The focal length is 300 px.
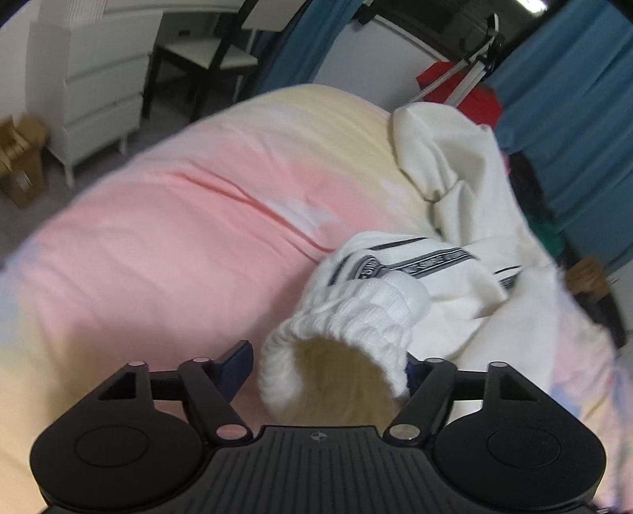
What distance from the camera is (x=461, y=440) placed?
0.06m

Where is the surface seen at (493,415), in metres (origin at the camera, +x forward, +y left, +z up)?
(0.061, -0.045, -0.035)

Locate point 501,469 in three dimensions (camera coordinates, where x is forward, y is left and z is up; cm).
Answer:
(4.4, -3.9, -4.0)

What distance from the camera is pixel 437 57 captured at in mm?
1206

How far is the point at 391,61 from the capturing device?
1.33 m

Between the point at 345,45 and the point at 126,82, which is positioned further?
the point at 345,45

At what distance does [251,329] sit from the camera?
206mm

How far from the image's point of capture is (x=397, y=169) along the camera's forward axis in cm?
43.5

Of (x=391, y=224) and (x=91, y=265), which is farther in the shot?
(x=391, y=224)

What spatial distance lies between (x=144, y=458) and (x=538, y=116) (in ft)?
6.59

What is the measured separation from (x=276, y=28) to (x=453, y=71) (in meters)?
0.80

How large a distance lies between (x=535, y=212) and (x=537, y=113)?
0.63m

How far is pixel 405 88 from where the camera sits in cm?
141.6

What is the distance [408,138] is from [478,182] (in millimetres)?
136

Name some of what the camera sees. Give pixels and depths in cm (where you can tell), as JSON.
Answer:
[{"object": "white sweatshirt", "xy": [467, 221], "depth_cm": 38.8}, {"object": "white dresser", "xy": [99, 83], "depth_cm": 61.7}, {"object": "striped trim band", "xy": [419, 263]}]

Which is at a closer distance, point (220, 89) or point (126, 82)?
point (126, 82)

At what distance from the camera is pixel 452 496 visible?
0.04m

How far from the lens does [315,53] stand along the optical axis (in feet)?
4.48
